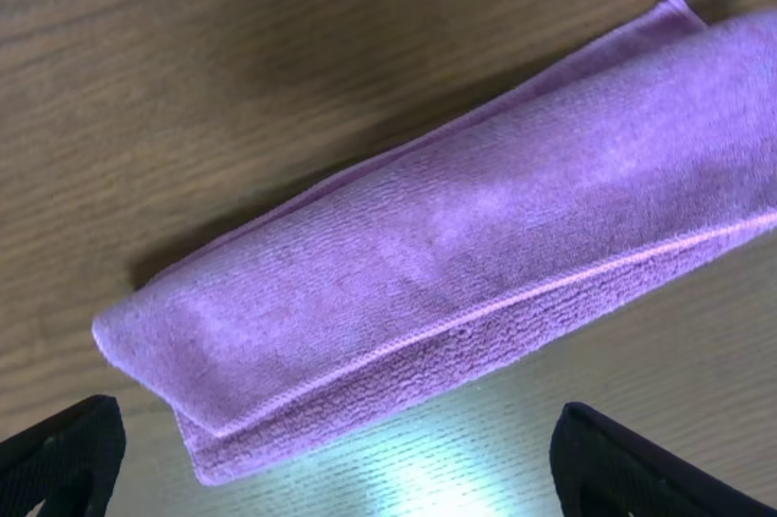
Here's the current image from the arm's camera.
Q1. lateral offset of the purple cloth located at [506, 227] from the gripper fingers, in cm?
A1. About 7.3 centimetres right.

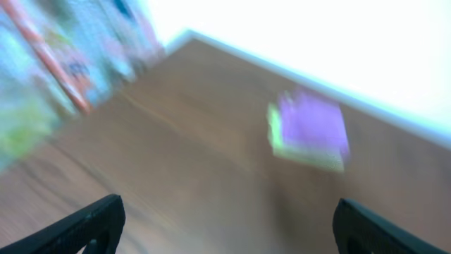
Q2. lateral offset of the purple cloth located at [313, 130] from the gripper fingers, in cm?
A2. About 18.3 centimetres right.

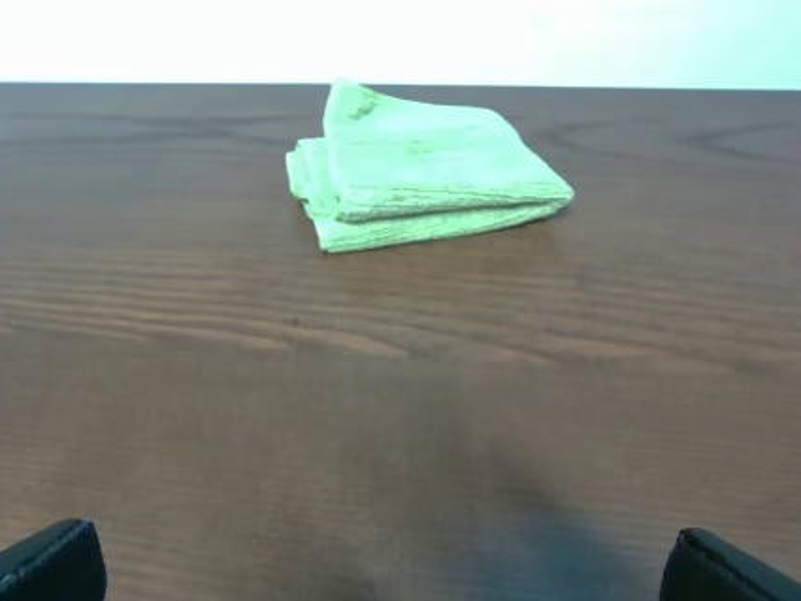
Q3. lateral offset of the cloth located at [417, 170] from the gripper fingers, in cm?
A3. About 2.5 centimetres right.

